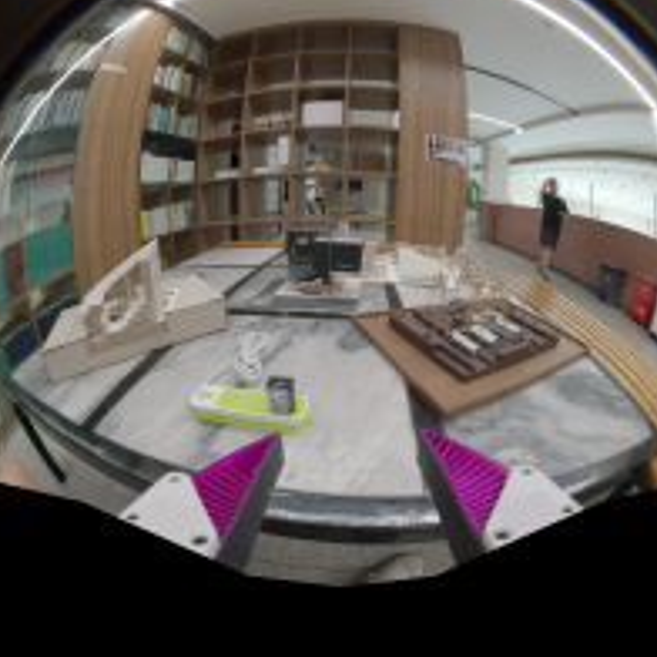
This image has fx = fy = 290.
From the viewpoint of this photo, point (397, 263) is 59.4 inches away.
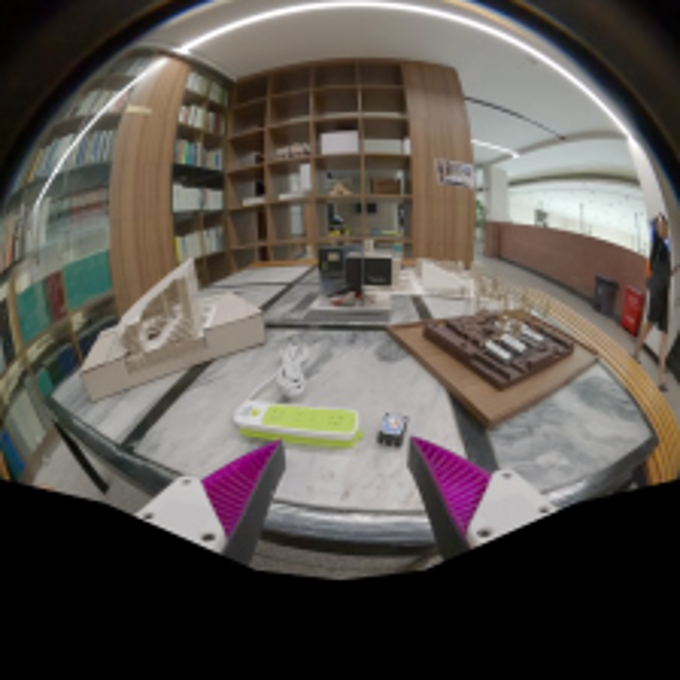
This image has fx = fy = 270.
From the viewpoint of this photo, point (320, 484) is 12.3 inches away.
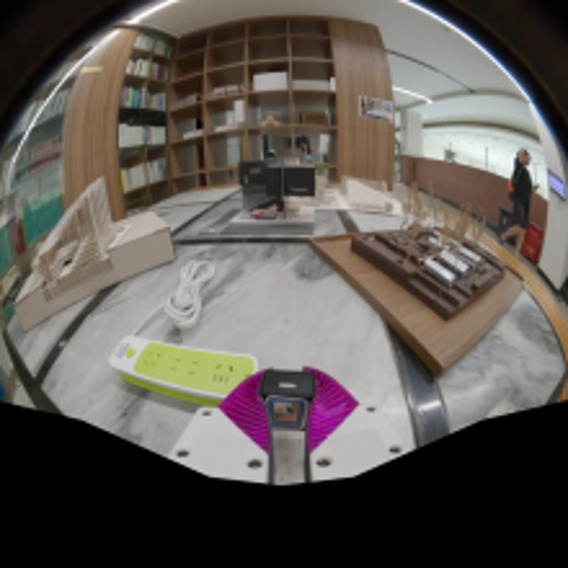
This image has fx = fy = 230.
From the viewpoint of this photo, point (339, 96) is 75.1 inches away.
